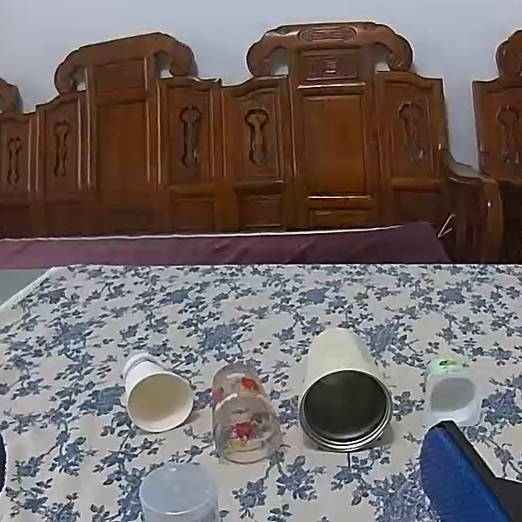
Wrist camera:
The white paper cup at x=157, y=398 would fall on which page of a book spread, right or left, if the image is printed mirrored?
(a) left
(b) right
=> b
Would the white paper cup at x=157, y=398 be in the half of this photo touching the neighbouring image if the neighbour went on the right?
(a) no
(b) yes
=> a
Rebuilding this photo as paper cutout layers, should the small cup at x=180, y=508 be placed in front of the white paper cup at x=157, y=398?
(a) no
(b) yes
=> b
If a background remover erased everything farther away than the nearer of the small cup at x=180, y=508 and the white paper cup at x=157, y=398, would the small cup at x=180, y=508 survive?
(a) no
(b) yes
=> b
